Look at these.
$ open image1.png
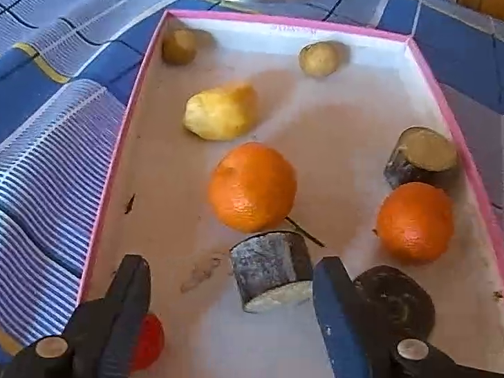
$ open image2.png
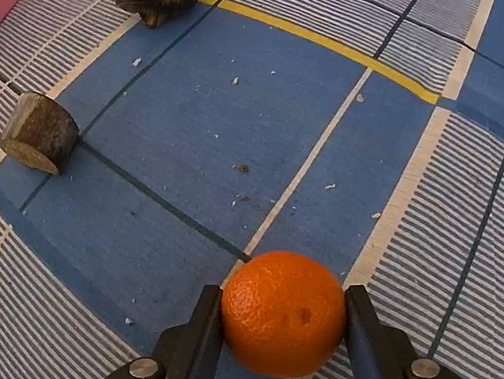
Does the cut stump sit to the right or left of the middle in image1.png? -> right
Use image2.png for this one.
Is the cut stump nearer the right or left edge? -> left
